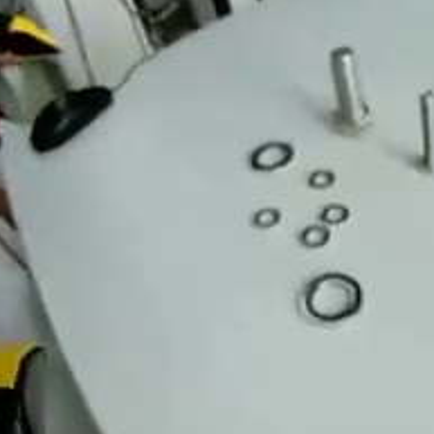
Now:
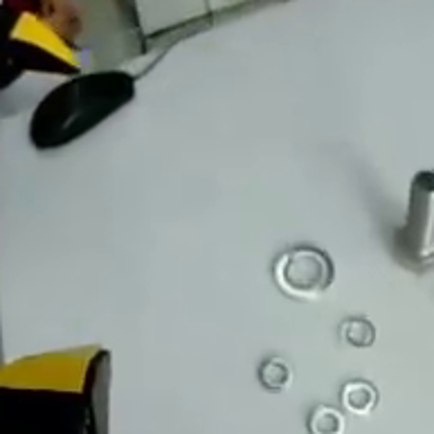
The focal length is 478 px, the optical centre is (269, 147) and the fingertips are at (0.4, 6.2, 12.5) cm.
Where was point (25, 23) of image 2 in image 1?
[20, 21]
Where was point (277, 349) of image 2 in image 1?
[265, 204]
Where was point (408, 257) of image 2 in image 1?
[346, 126]
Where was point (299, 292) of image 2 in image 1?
[271, 169]
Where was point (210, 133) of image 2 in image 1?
[180, 105]
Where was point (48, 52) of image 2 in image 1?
[41, 41]
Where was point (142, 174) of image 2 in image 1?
[132, 142]
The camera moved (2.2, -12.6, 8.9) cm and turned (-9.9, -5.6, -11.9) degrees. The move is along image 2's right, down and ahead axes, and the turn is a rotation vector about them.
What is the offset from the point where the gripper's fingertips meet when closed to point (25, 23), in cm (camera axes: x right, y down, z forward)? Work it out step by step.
Match in image 1: (20, 21)
Lens distortion: too large to triangulate
Depth ≈ 24.2 cm
Right of the camera ≈ -14.0 cm
Down from the camera ≈ -7.1 cm
Offset = (right, down, depth) - fingertips = (-14.0, -7.1, 24.2) - (0.4, 6.2, 12.5) = (-14.4, -13.3, 11.7) cm
Between the fingers? no
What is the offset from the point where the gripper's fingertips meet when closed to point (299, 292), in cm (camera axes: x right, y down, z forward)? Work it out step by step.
Match in image 1: (271, 169)
Lens distortion: small
Without the rotation = (271, 169) rotated by (9.9, 5.6, 11.9) degrees = (322, 91)
Shift in y = 91 - 292 = -201 px
Pixels from centre = 91 - 147 = -56 px
Depth = (focal length × move down - pixels from centre × move ahead) / shift = (478 × (-12.6) - (-56) × 8.9) / (-201) = (-6022.8 - (-498.4)) / (-201) = -5524.4 / (-201) = 27.5 cm
Right of the camera ≈ 1.8 cm
Down from the camera ≈ 8.6 cm
Offset = (right, down, depth) - fingertips = (1.8, 8.6, 27.5) - (0.4, 6.2, 12.5) = (1.4, 2.4, 15.0) cm
Between the fingers? no
